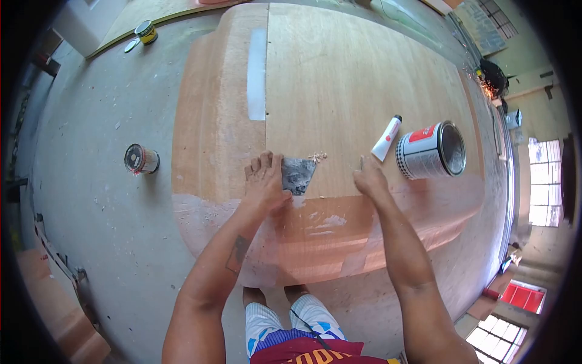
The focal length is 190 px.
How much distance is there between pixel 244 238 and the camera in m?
0.304

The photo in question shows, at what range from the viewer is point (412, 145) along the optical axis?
0.478 meters

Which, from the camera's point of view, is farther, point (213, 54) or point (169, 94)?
point (169, 94)

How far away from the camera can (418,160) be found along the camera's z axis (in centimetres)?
45.8

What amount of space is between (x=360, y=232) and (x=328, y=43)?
2.163 feet

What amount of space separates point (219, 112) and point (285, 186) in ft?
0.917

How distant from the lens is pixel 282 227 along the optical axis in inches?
19.10

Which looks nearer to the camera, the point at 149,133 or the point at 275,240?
the point at 275,240

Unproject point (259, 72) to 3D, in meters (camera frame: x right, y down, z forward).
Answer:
(-0.099, -0.323, 0.492)

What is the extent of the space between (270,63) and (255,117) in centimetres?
19.1

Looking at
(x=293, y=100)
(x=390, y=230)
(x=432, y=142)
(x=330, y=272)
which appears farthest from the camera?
(x=330, y=272)

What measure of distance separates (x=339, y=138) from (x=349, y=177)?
4.70 inches

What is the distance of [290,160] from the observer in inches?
19.60

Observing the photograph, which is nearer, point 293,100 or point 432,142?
point 432,142

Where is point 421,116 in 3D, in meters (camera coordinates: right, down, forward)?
(0.531, -0.257, 0.597)

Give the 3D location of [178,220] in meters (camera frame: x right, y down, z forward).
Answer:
(-0.437, 0.159, 0.612)

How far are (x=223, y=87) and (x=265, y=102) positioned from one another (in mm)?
142

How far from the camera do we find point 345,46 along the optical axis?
21.43 inches

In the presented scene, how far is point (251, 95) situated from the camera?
48.6cm

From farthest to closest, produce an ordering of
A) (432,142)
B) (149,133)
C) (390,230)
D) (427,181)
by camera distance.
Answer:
1. (149,133)
2. (427,181)
3. (432,142)
4. (390,230)

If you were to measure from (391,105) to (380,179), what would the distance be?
36.1 cm

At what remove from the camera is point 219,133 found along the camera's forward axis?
1.550ft

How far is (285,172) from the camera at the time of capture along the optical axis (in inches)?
19.45
